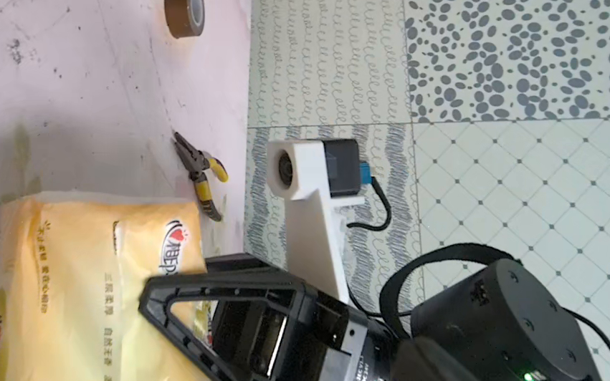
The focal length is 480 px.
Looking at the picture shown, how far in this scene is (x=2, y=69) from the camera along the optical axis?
0.752 feet

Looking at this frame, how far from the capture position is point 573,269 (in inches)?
31.98

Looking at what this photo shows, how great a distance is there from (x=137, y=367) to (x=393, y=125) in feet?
2.29

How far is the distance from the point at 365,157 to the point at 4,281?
0.72m

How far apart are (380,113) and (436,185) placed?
136 mm

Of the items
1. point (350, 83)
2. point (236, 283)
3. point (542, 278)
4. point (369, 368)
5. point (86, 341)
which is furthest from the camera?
point (350, 83)

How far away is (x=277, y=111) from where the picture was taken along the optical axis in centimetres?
89.8

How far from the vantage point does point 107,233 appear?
0.22m

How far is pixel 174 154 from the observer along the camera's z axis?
19.30 inches

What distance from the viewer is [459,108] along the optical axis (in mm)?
859

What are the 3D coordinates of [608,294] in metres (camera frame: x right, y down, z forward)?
(0.382, 0.116, 0.804)

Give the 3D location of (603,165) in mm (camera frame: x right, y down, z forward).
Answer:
(405, -46, 824)

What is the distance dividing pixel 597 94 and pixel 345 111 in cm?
35.4

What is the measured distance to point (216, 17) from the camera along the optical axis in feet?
2.06

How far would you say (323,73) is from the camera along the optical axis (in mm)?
897

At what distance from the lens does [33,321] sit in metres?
0.19

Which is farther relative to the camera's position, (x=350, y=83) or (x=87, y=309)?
(x=350, y=83)

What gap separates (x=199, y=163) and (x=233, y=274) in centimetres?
29.7

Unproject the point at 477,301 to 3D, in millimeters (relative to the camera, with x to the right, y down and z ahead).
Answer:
(83, 50, 295)

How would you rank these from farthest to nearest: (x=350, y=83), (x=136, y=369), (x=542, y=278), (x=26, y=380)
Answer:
(x=350, y=83) → (x=542, y=278) → (x=136, y=369) → (x=26, y=380)

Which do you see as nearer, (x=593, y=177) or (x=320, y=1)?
(x=593, y=177)

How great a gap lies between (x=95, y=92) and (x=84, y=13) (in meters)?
0.06

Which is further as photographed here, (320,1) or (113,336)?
(320,1)
